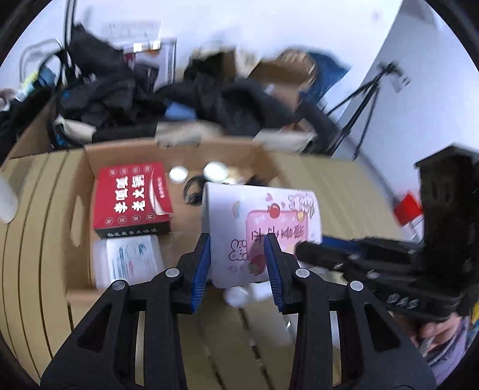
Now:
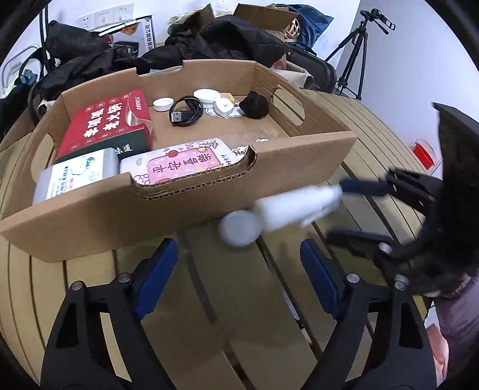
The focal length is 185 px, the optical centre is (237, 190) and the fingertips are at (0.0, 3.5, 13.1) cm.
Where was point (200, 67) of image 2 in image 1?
[213, 146]
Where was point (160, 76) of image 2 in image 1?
[176, 149]
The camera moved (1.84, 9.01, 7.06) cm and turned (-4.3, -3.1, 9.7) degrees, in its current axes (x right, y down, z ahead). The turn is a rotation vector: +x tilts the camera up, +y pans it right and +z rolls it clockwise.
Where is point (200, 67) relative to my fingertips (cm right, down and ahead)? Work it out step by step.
In image 1: (213, 146)
Lens distortion: too large to triangulate
Depth ≈ 22.0 cm
Right of the camera ≈ -5.4 cm
Down from the camera ≈ -17.8 cm
Offset = (right, down, depth) - fingertips = (-5.4, -17.8, 22.0) - (0.0, 3.5, 13.1) = (-5.4, -21.3, 8.9) cm
Between the fingers? no
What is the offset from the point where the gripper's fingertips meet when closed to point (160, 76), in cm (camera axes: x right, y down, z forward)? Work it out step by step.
In image 1: (176, 149)
Lens distortion: too large to triangulate
Depth ≈ 20.2 cm
Right of the camera ≈ -10.7 cm
Down from the camera ≈ -15.8 cm
Offset = (right, down, depth) - fingertips = (-10.7, -15.8, 20.2) - (0.0, 3.5, 13.1) = (-10.7, -19.3, 7.1) cm
Between the fingers? no
